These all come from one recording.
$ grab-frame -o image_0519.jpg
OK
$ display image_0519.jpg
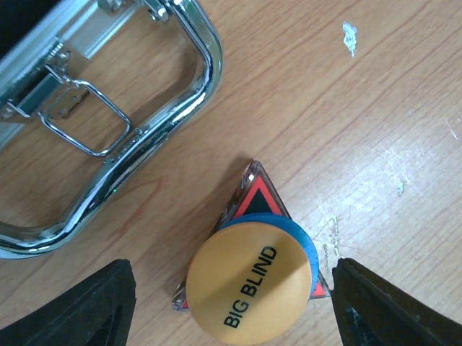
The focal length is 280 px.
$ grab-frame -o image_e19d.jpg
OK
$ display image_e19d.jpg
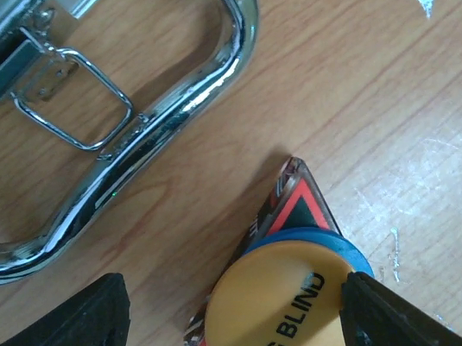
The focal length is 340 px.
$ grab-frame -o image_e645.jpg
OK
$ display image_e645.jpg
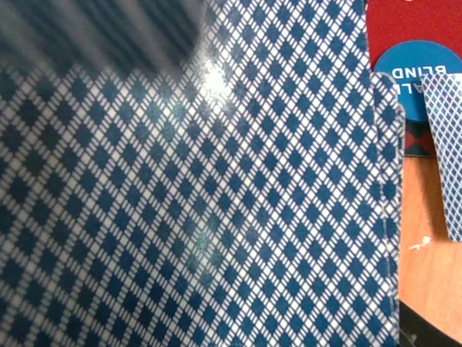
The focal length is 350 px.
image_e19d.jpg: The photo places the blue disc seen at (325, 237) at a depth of 95 millimetres.
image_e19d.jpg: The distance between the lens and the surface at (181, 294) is 109 millimetres.
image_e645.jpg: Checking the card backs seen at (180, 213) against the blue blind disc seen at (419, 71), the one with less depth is the card backs.
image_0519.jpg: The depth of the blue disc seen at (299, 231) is 111 millimetres.
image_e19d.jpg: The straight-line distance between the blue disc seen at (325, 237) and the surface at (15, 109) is 93 millimetres.
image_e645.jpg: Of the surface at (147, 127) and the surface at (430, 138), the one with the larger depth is the surface at (430, 138).
